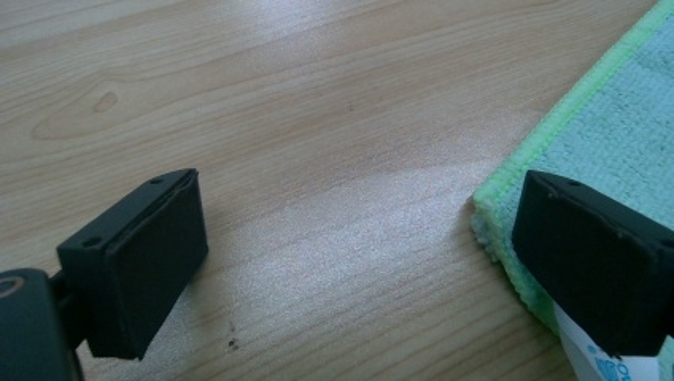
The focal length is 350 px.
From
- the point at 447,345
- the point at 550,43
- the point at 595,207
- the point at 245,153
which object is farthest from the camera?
the point at 550,43

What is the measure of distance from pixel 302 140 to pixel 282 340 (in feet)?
0.197

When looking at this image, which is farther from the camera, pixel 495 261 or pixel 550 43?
pixel 550 43

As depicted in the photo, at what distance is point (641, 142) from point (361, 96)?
0.086 meters

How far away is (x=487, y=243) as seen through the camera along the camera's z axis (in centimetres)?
9.7

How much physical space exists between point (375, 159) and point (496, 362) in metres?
0.065

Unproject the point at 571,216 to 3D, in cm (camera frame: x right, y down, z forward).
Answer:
(4.9, 0.5, 7.1)

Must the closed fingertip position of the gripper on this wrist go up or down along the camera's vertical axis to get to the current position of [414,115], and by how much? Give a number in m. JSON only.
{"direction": "up", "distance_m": 0.021}

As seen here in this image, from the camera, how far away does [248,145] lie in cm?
11.1

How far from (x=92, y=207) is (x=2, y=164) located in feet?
0.114

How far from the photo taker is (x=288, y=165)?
0.108 m

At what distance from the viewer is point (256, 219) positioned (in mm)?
101

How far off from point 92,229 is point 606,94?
0.490ft

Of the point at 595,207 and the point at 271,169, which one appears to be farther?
the point at 271,169

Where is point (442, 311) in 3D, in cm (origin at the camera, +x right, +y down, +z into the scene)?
(2.8, 3.2, 9.2)

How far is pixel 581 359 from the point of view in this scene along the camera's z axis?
0.077m

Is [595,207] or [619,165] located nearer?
[595,207]

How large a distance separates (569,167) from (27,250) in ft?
0.508

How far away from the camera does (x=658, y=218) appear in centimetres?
9.3

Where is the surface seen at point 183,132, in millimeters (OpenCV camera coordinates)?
(-50, -19, 113)

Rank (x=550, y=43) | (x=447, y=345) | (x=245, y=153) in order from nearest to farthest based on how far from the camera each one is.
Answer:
1. (x=447, y=345)
2. (x=245, y=153)
3. (x=550, y=43)

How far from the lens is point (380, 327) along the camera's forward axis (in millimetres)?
90

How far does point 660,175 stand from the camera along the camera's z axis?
0.321 feet

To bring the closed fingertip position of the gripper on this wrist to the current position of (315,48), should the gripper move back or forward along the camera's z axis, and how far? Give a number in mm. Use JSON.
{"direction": "forward", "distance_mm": 21}

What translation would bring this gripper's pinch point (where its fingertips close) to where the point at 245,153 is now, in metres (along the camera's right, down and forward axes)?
(-0.034, -0.007, 0.002)

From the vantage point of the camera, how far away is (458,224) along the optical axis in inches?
4.01

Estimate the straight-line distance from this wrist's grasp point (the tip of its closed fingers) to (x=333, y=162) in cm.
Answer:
0.8
